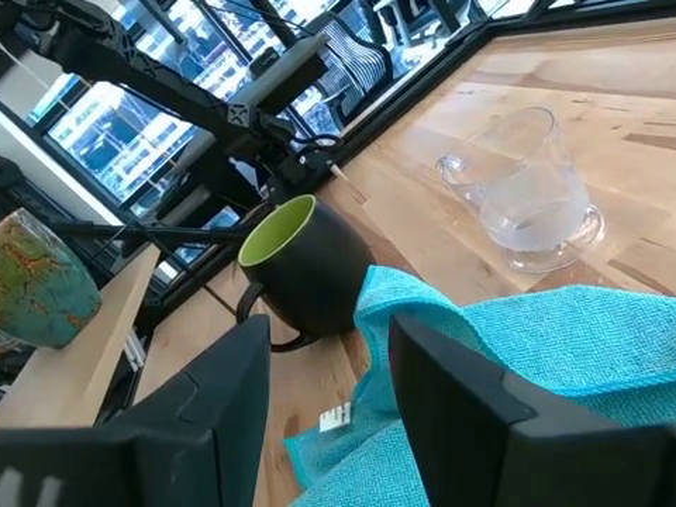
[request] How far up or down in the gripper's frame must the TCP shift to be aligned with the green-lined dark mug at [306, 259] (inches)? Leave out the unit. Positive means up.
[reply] -3
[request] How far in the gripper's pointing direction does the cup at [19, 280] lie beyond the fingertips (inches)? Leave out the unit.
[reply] 10
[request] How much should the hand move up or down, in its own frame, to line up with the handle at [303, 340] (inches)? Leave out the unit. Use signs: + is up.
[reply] -6
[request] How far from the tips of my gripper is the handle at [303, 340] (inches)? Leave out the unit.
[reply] 12
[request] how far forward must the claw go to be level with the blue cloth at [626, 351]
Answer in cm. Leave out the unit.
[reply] 8
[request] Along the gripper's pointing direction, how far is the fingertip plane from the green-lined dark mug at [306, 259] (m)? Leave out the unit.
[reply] 0.24
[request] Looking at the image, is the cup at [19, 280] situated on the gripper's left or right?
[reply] left
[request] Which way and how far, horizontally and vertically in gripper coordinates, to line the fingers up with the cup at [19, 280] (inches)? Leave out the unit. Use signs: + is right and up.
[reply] (-10, -4)
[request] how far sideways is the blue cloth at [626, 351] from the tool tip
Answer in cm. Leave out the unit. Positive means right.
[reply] 14
